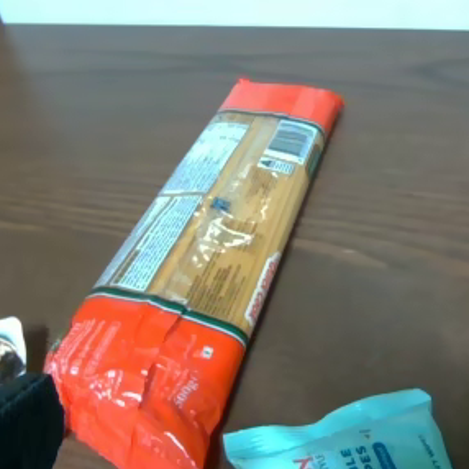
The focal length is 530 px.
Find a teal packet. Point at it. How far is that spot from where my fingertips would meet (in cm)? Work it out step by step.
Where the fingertips would meet: pixel (306, 406), depth: about 9.5 cm
Teal packet: pixel (361, 461), depth: about 18.1 cm
Forward = object depth - fingertip depth = 18.1 - 9.5 = 8.6 cm
Right of the fingertips: about 1.8 cm
Down from the fingertips: about 5.0 cm
Straight-line distance = sqrt(forward^2 + right^2 + down^2) = sqrt(8.6^2 + 1.8^2 + 5.0^2) = 10.1 cm
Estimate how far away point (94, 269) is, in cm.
31.6
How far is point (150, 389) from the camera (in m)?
0.22
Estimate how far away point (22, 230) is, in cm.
34.9
